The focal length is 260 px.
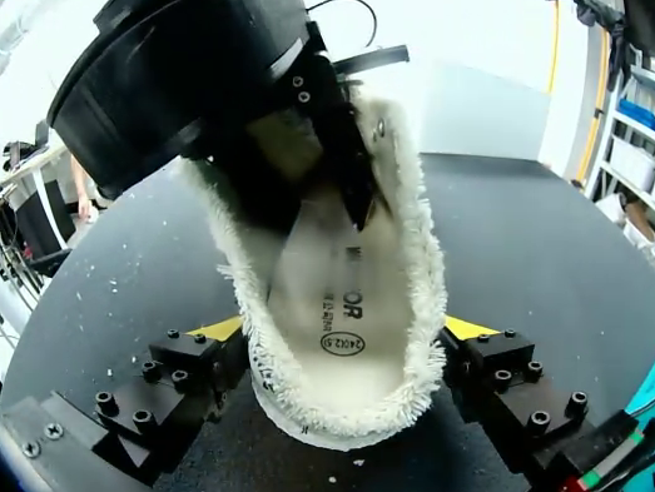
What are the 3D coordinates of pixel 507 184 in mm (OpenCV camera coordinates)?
(232, -76, 278)

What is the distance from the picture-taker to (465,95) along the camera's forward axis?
29.6 cm

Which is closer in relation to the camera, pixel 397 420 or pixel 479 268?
pixel 397 420

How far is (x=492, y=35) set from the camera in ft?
3.370

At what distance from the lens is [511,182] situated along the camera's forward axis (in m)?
0.285

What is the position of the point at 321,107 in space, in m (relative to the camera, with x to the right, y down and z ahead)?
(-0.003, -0.061, 0.105)

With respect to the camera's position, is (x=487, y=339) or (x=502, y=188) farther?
(x=502, y=188)

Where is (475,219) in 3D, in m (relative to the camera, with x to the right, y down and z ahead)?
(0.133, -0.022, 0.213)

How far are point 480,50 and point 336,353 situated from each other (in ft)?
6.055

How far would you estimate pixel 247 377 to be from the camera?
11.2 cm

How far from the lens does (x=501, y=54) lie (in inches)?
43.76

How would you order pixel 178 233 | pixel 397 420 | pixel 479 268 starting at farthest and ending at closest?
pixel 178 233 > pixel 479 268 > pixel 397 420

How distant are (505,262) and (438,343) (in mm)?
126

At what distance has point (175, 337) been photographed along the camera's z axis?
74 millimetres

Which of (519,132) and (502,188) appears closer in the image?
(502,188)

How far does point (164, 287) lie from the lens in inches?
5.89

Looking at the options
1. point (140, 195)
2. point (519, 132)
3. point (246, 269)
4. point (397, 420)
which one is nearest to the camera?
point (397, 420)

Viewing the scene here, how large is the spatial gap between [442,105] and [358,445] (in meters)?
0.381

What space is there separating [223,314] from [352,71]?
0.456 ft

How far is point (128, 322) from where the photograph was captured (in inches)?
4.91

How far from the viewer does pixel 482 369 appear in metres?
0.063

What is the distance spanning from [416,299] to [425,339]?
0.015 m

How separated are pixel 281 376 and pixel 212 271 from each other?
0.108 metres
